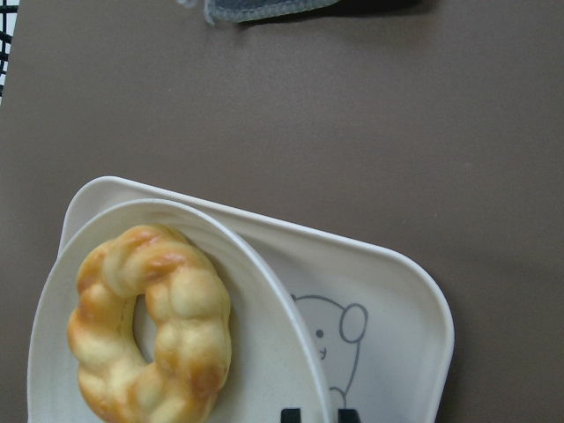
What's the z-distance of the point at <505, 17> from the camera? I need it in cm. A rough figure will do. 17 centimetres
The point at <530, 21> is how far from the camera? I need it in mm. 166 millimetres
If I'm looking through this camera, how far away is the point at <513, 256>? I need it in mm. 167 millimetres
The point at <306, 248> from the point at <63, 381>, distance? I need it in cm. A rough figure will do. 16 centimetres
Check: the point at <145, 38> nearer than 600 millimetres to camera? yes
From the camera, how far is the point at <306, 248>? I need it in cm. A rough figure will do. 20 centimetres
